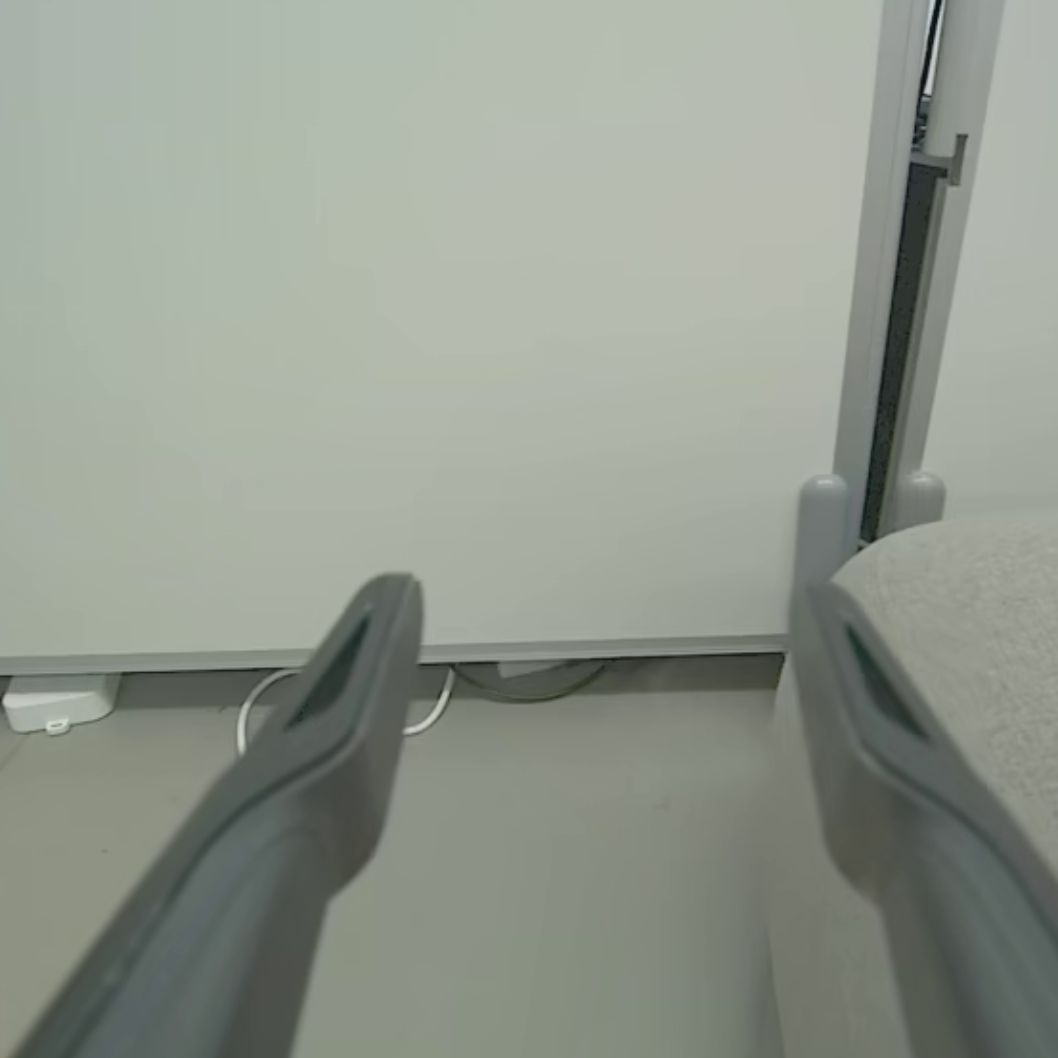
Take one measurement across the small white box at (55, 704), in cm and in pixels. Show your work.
Physical size ≈ 9.7 cm
Endpoints: (5, 707), (113, 701)
Size in the image = √((113 - 5)² + (707 - 701)²) = 108 px
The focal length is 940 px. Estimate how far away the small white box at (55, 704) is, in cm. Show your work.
Depth = focal length · physical size / size in the image = 940 · 9.7 / 108 = 84.4 cm
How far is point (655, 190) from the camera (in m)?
0.653
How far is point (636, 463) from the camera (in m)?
0.765
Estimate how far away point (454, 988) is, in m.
0.647
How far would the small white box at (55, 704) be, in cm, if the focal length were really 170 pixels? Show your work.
Depth = focal length · physical size / size in the image = 170 · 9.7 / 108 = 15.3 cm
